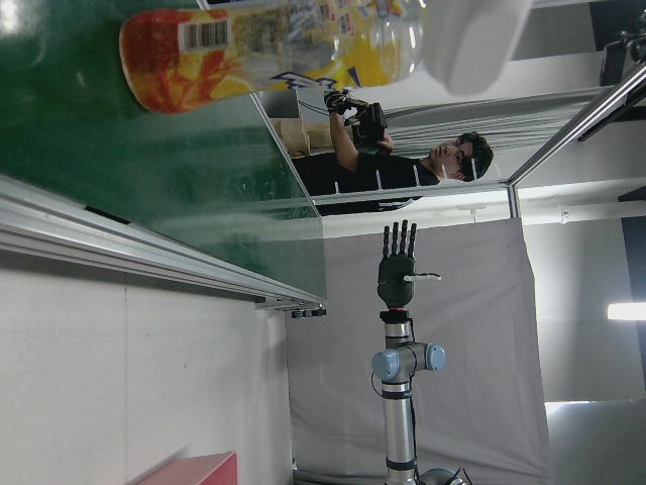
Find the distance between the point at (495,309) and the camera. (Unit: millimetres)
Approx. 1747mm
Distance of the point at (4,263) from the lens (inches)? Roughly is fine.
Approx. 18in
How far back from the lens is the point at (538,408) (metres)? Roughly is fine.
Approx. 1.68m
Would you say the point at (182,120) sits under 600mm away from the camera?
Yep
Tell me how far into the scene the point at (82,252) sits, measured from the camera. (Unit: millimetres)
Approx. 262mm
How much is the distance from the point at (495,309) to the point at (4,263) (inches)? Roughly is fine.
Approx. 64in
